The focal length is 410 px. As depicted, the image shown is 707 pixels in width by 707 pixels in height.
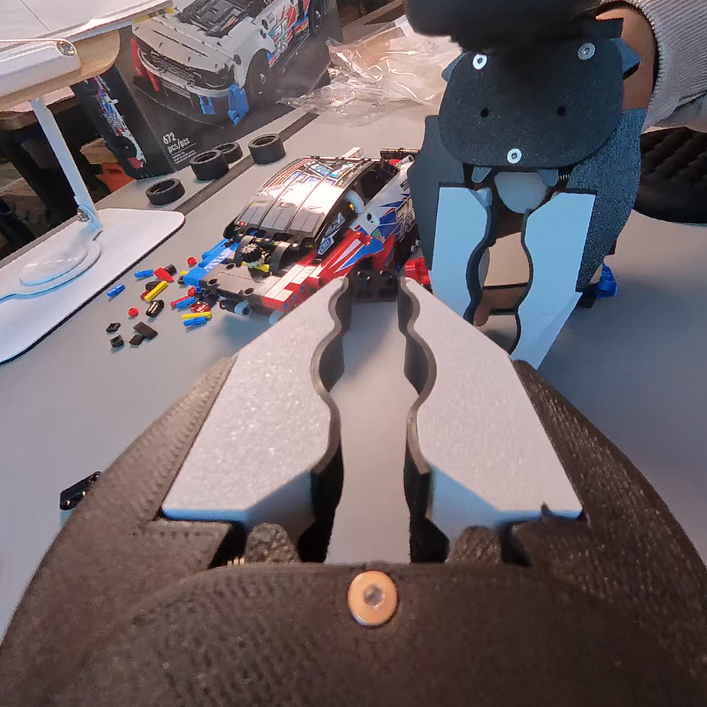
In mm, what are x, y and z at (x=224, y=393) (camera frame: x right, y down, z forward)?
(-27, 8, 88)

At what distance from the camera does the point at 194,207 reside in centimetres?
46.4

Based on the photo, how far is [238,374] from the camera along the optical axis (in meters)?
0.093

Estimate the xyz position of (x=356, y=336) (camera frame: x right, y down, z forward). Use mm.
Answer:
(3, -13, 268)

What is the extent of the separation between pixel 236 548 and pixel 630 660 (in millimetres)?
52

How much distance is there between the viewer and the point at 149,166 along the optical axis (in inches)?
21.63

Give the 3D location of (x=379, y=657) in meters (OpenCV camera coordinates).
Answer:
(0.003, 0.033, 0.048)

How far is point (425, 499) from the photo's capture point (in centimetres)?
7.5

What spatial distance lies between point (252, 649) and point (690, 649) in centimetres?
5.2

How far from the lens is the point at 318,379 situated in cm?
9.1

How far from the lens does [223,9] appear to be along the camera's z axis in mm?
507

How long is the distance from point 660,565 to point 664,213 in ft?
1.014

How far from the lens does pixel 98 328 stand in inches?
13.29

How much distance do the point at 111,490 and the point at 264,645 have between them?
38mm

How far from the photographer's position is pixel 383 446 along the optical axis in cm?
21.1

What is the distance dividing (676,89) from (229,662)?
11.38 inches

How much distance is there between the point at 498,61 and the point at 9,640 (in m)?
0.210

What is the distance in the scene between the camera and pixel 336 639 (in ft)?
0.164
